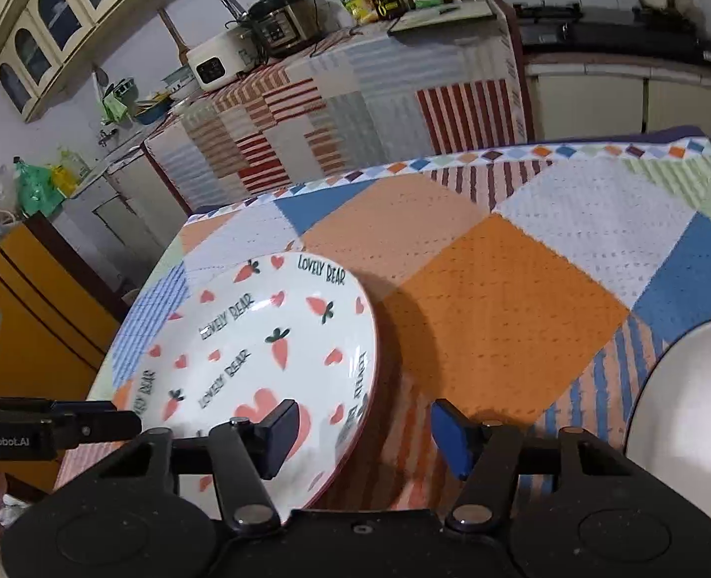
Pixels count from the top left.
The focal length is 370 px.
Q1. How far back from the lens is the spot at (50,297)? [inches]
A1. 16.6 in, roughly.

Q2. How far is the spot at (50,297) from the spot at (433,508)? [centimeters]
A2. Close to 57.8 cm.

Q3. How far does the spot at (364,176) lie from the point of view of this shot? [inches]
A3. The spot at (364,176) sits about 13.9 in away.

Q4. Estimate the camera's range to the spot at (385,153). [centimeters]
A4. Its depth is about 110.6 cm.

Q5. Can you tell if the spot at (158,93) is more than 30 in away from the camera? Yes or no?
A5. Yes.

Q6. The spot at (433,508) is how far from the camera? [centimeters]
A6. The spot at (433,508) sits about 14.7 cm away.

